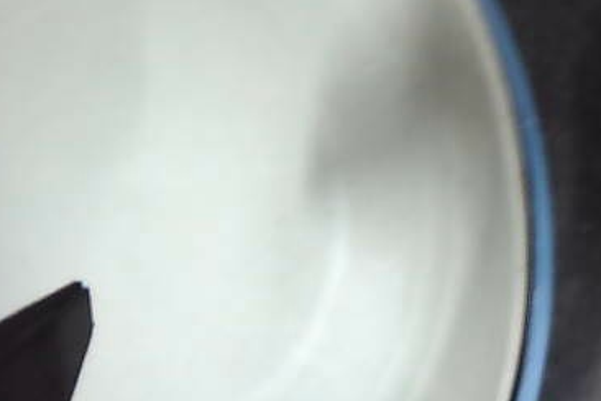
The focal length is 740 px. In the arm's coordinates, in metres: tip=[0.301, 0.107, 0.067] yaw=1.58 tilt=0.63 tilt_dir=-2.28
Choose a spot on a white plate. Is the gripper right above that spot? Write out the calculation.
White plate: pixel (165, 55)
Where the gripper would land: (446, 273)
Error right in the image ~ -0.074 m
Error up in the image ~ 0.049 m
Image right, in the arm's axes = (cos(yaw), sin(yaw)) = (cos(1.58), sin(1.58)) = (-0.009, 1.000)
Image up, in the arm's axes = (-sin(yaw), cos(yaw)) = (-1.000, -0.009)
Move = error right * image right + error up * image up = -0.074 * (-0.009, 1.000) + 0.049 * (-1.000, -0.009) = (-0.048, -0.074) m
New position = tip + move = (0.301, 0.107) + (-0.048, -0.074) = (0.253, 0.033) m
Length of the move = sqrt((-0.048)**2 + (-0.074)**2) = 0.088 m
Lined up (within 0.02 m)? 0.088 >= 0.02, so no
